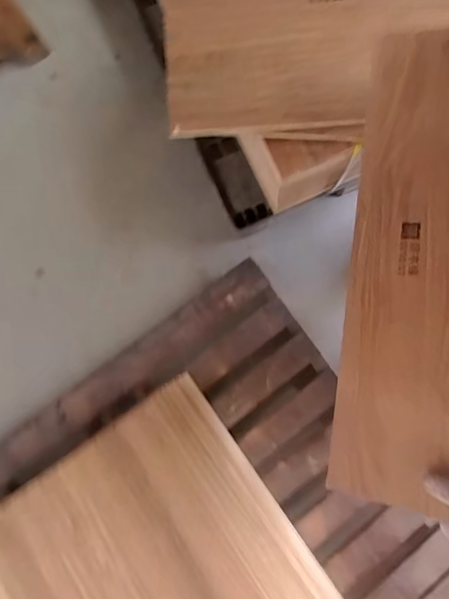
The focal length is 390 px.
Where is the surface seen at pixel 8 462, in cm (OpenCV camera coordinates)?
(-47.9, 35.9, 99.8)

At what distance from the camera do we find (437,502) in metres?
0.460

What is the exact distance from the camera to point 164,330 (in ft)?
3.317

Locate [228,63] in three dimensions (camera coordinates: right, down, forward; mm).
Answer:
(13, -452, 706)

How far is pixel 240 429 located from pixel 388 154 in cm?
72.9

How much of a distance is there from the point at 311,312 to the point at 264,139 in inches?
23.10

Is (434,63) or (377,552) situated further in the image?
(377,552)

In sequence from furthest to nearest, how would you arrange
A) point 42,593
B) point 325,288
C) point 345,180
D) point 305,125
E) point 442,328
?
point 325,288, point 345,180, point 305,125, point 42,593, point 442,328

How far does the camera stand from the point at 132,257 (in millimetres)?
1226

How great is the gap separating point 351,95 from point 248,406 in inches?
28.90

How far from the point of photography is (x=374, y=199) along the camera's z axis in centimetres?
50.6

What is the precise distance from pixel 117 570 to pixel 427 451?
1.519 feet

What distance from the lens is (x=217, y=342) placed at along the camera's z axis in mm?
992

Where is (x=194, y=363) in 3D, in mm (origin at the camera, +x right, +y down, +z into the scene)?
(-61, 146, 983)

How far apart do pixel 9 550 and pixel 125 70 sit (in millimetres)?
1198

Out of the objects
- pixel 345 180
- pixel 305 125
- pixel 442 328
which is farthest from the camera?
pixel 345 180

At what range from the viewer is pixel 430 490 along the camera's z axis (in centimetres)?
45.1

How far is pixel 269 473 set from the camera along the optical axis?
96.7 centimetres

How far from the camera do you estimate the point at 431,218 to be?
47.7 cm

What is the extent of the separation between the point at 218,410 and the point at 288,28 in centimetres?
85.0

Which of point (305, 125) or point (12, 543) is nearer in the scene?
point (12, 543)

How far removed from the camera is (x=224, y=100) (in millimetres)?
695

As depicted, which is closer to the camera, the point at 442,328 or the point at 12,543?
the point at 442,328
